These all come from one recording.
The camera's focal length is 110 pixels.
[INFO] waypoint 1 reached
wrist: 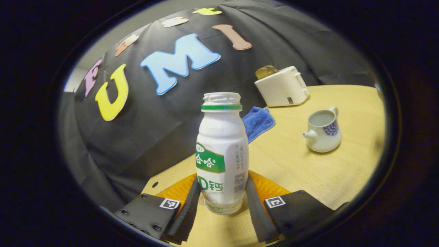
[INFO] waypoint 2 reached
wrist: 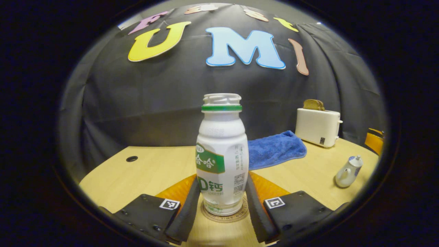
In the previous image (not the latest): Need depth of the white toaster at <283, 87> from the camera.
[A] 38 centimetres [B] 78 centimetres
A

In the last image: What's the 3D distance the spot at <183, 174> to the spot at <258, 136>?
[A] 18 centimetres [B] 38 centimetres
B

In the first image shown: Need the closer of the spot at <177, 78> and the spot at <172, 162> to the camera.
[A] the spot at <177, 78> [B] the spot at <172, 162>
A

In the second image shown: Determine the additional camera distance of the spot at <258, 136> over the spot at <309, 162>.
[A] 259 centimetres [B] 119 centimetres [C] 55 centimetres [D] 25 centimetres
D

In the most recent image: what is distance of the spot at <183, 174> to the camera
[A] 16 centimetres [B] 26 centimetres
B

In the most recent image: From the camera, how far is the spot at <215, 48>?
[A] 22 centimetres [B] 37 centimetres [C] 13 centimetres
B

